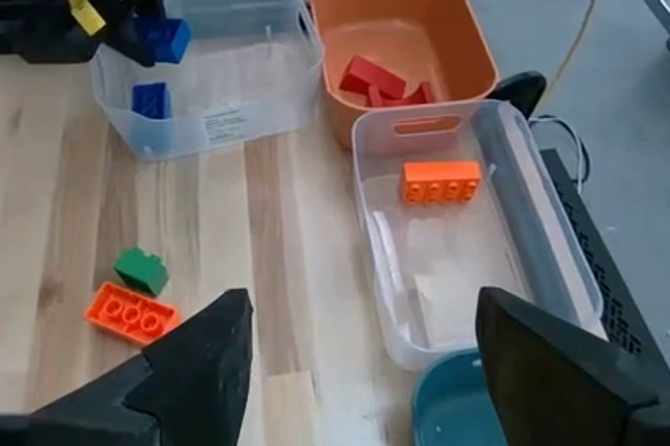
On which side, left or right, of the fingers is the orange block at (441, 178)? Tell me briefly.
Compared with the jaws, the orange block at (441, 178) is off to the right.
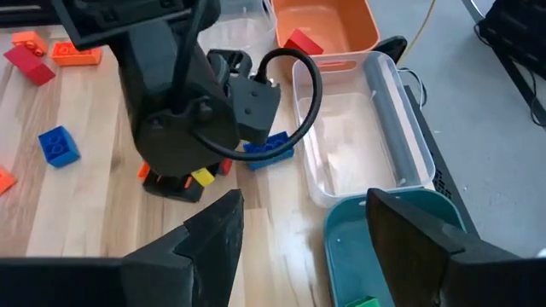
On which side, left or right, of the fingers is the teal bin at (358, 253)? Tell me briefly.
Compared with the jaws, the teal bin at (358, 253) is off to the right.
